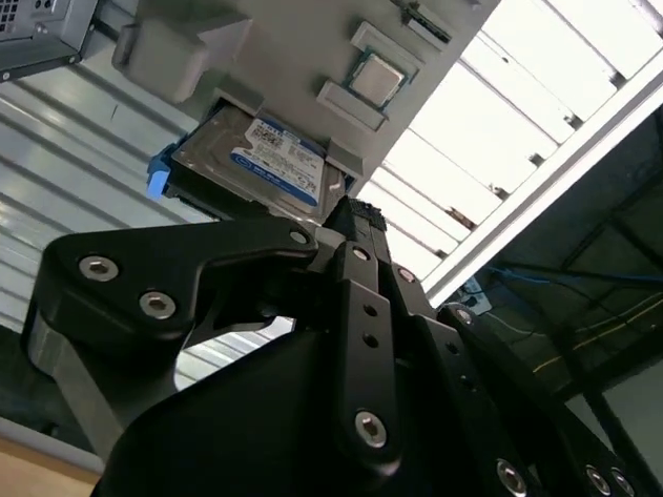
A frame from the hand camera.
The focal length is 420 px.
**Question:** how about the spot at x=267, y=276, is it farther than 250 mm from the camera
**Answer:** nope

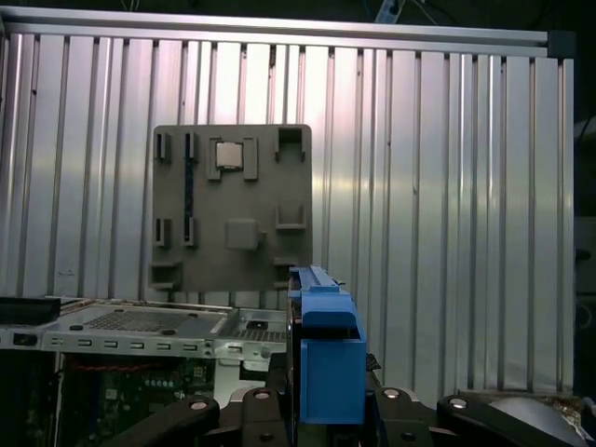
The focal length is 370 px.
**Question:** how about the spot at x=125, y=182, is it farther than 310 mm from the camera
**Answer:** yep

